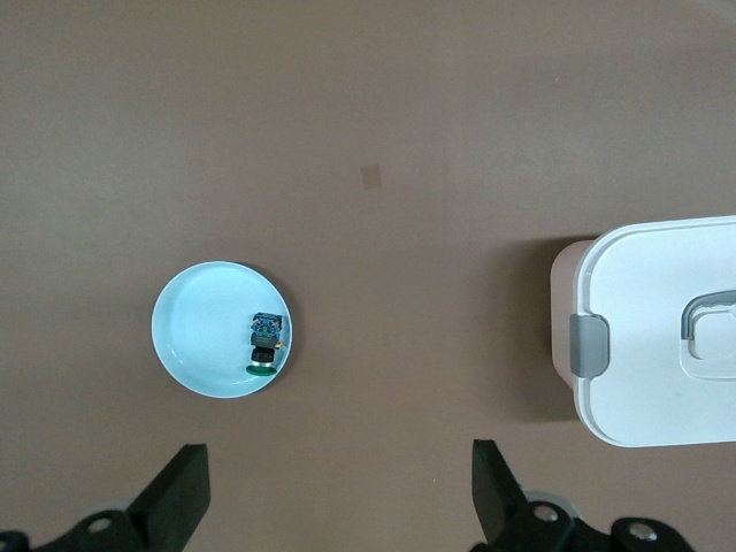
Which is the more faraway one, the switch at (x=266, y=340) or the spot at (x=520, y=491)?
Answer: The switch at (x=266, y=340) sits farther back.
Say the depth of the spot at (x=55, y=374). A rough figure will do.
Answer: Maybe 61 centimetres.
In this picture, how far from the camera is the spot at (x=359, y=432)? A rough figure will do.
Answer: The camera is 62 centimetres from the spot at (x=359, y=432).
